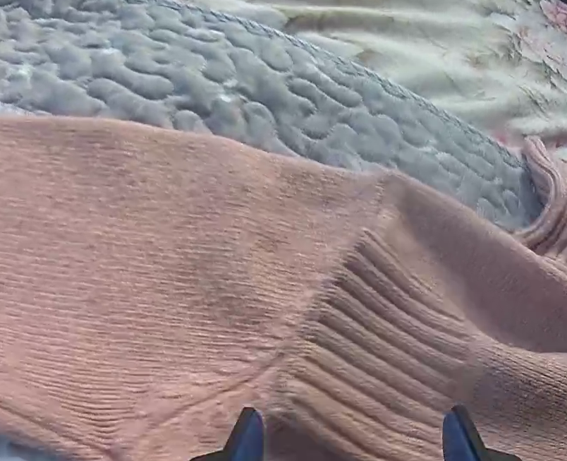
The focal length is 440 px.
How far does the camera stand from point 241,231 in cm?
19.1

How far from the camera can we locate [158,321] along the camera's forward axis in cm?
15.6

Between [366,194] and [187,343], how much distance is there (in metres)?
0.119

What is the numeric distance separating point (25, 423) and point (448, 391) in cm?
17.0

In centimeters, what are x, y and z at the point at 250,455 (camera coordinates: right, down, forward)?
(-1.0, 5.4, 9.6)

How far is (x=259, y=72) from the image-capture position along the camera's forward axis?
25.5cm

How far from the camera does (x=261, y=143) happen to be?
0.768 ft

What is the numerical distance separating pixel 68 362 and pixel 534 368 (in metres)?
0.203

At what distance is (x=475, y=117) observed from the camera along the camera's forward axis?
12.07 inches

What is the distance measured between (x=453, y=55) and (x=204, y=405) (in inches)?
13.92

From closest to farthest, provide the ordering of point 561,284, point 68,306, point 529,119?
point 68,306 → point 561,284 → point 529,119

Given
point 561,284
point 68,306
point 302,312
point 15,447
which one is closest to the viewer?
point 15,447

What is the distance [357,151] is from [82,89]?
16.5 centimetres

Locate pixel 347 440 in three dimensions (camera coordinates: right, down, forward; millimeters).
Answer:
(22, 78, 147)

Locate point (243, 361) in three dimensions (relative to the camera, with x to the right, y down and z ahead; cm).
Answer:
(-1.6, 4.8, 15.7)

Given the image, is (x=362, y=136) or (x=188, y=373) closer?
(x=188, y=373)

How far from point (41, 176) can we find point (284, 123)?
0.135 metres

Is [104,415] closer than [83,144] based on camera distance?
Yes

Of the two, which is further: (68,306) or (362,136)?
(362,136)

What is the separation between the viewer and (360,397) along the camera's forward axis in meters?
0.157

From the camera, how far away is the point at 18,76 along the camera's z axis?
0.218 m

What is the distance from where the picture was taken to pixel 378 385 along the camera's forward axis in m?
0.163

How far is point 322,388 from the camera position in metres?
0.157
